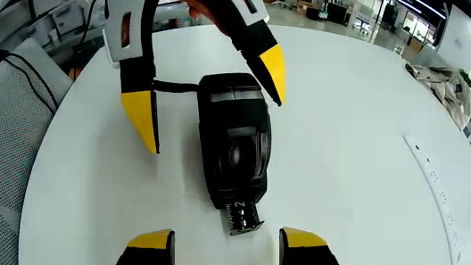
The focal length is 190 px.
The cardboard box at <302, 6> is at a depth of 3353 mm.
